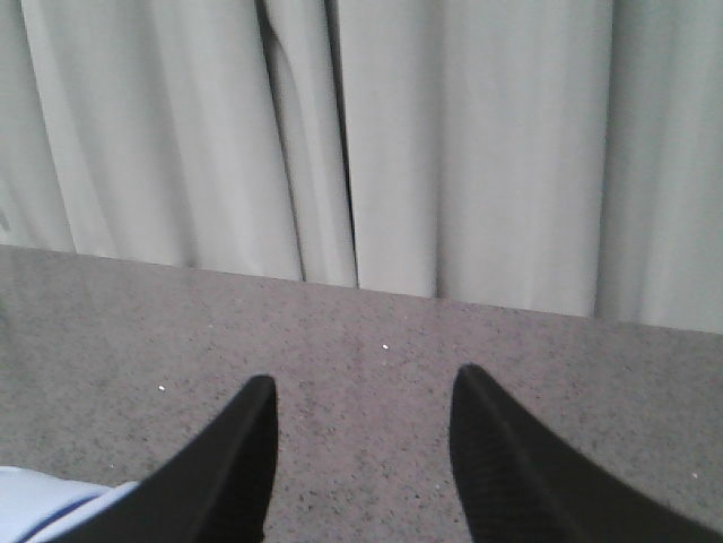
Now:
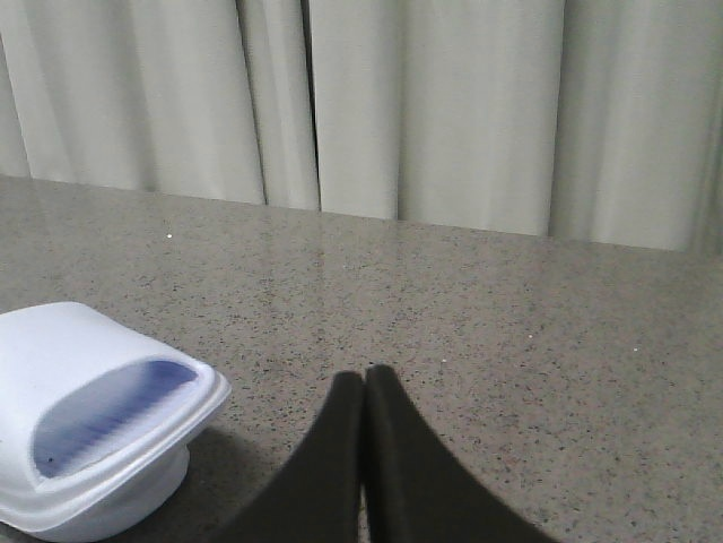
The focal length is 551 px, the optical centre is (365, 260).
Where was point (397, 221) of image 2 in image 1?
[436, 299]
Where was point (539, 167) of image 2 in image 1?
[583, 250]
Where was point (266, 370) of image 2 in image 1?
[310, 506]
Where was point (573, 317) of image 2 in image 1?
[627, 431]
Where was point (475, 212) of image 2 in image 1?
[516, 290]
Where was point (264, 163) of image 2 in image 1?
[301, 241]
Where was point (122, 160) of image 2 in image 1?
[163, 237]
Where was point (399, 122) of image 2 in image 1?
[435, 202]
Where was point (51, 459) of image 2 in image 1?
out of view
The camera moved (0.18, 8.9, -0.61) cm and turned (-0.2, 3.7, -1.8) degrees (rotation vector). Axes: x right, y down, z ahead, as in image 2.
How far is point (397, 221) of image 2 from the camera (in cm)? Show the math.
In image 1: (436, 299)
Lens distortion: small
With the camera's turn undone = (436, 299) rotated by (0.2, -3.7, 1.8) degrees = (399, 298)
Shift in y = 298 − 221 = 77 px
Pixels from centre = 298 − 260 = 38 px
Depth = (focal length × move down − pixels from centre × move ahead) ÷ shift = (551 × 8.9 − 38 × (-0.61)) ÷ 77 = (4903.9 − (-23.18)) ÷ 77 = 4927.08 ÷ 77 = 64.0 cm
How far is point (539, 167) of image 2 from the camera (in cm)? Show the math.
In image 1: (583, 250)
Lens distortion: small
With the camera's turn undone = (583, 250) rotated by (0.2, -3.7, 1.8) degrees = (543, 254)
Shift in y = 254 − 167 = 87 px
Pixels from centre = 254 − 260 = -6 px
Depth = (focal length × move down − pixels from centre × move ahead) ÷ shift = (551 × 8.9 − (-6) × (-0.61)) ÷ 87 = (4903.9 − 3.66) ÷ 87 = 4900.24 ÷ 87 = 56.3 cm
